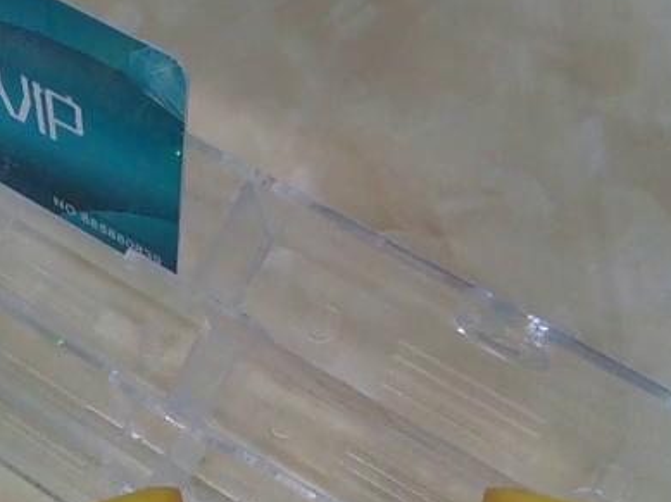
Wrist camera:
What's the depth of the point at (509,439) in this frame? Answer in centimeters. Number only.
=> 19.1
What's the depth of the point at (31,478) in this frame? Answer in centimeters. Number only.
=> 20.6
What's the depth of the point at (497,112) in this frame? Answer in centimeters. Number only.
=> 20.6
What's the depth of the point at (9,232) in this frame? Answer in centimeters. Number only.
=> 21.9
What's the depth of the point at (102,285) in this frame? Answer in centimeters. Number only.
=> 21.3
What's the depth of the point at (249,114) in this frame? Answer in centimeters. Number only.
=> 21.6
